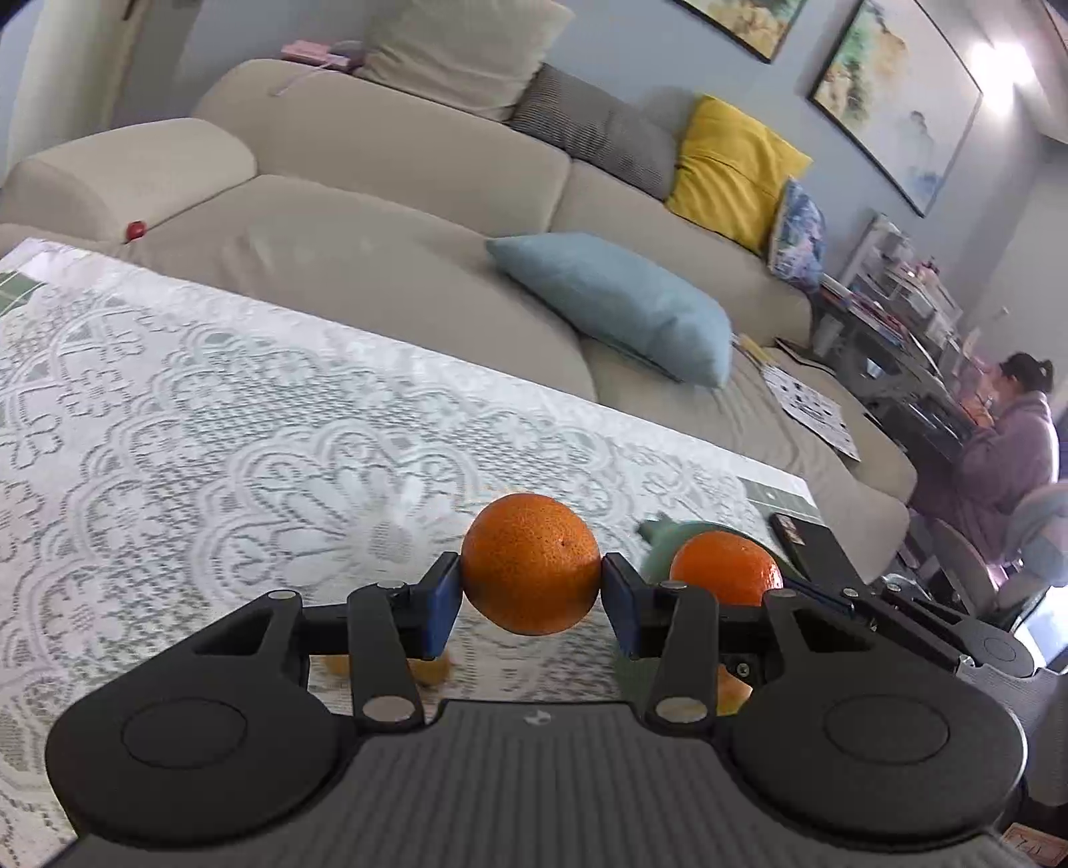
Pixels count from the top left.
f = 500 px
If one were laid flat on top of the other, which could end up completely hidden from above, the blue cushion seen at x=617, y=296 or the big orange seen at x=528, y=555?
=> the big orange
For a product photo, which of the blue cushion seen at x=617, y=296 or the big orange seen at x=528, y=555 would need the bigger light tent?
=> the blue cushion
